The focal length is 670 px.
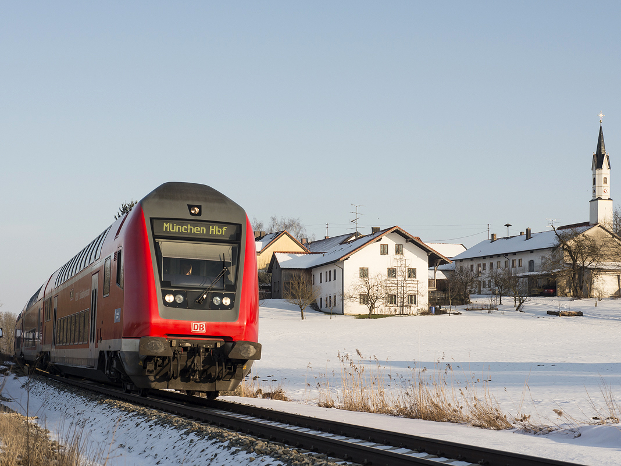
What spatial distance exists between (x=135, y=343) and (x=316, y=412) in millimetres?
3687

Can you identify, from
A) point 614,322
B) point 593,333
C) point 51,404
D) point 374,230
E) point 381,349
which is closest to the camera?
point 51,404

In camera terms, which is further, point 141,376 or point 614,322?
point 614,322

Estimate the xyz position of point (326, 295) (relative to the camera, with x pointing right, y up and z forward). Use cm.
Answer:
(177, -690, 7396)

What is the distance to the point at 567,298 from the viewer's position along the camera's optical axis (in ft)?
262

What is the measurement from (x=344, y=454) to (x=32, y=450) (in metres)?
3.45

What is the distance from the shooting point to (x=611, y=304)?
70958 mm

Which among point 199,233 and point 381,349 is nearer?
point 199,233

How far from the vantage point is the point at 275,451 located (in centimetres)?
734

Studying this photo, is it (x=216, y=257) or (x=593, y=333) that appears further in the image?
(x=593, y=333)

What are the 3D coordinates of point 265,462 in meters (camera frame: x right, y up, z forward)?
(-0.48, -2.42, 7.05)

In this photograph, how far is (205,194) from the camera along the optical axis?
13210 mm

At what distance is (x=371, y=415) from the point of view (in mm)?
12867

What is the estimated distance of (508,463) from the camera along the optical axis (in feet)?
20.5

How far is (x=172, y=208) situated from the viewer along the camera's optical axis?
12672 mm

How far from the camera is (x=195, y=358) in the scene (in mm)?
11967

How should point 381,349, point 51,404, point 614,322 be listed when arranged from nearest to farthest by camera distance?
1. point 51,404
2. point 381,349
3. point 614,322

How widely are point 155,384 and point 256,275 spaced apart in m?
2.70

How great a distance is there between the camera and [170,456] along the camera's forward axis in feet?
28.2

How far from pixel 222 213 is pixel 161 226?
1225 mm

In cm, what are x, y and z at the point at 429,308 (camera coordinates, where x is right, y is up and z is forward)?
(1256, -793, 7066)

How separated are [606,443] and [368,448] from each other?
341 cm

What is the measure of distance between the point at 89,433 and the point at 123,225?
4235 mm
